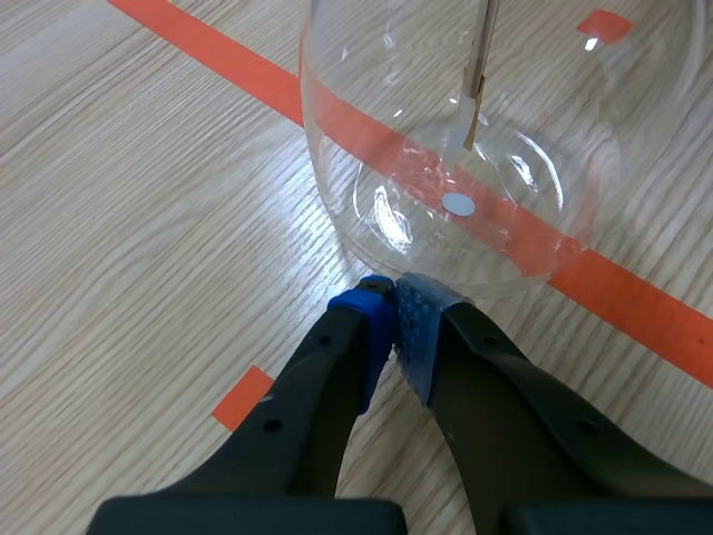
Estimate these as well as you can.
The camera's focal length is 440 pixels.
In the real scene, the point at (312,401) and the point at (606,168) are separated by 144 millimetres, point to point.
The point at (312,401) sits 70 millimetres from the camera.
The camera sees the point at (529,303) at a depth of 141 millimetres.
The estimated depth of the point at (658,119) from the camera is 165 millimetres.
